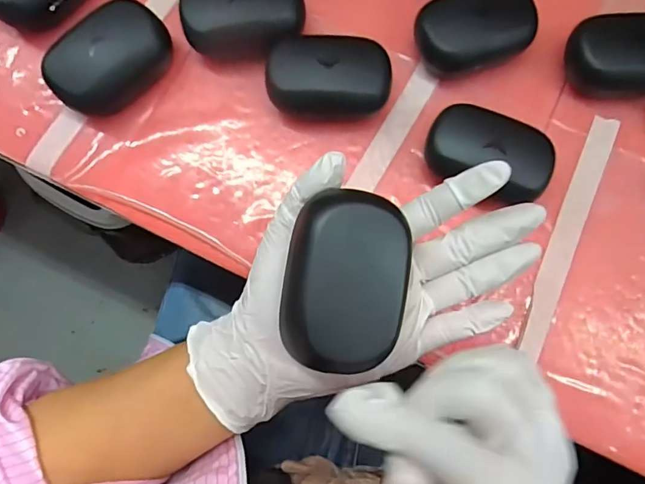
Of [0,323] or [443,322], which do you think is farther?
[0,323]

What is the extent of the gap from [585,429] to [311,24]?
0.35 metres

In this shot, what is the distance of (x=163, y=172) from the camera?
13.10 inches

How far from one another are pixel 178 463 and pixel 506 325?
0.22 m

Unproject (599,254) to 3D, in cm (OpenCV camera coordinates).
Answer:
(19.6, 0.9, 30.1)

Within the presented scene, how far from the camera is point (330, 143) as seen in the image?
0.33 m

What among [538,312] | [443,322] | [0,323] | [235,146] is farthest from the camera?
[0,323]

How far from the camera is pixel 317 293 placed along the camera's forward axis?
198 millimetres

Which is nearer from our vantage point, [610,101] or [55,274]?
[610,101]

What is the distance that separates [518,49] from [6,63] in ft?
1.23

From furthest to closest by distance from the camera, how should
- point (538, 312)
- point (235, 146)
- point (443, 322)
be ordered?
point (235, 146) → point (538, 312) → point (443, 322)

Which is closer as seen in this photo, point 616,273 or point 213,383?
point 213,383

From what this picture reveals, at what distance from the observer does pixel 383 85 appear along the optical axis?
11.97 inches

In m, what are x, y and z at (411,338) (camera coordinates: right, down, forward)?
(0.046, 0.050, 0.228)

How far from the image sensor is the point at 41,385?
0.978 feet

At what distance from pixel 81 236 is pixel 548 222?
1.17 m

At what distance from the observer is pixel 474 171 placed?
0.22 meters

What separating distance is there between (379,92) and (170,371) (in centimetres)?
21.8

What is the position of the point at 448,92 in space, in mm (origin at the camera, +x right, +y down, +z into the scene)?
(95, -112, 329)

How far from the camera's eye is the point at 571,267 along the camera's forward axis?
301 mm

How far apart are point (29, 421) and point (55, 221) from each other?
3.521ft

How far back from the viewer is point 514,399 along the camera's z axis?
6.92 inches

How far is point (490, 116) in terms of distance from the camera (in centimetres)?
29.3
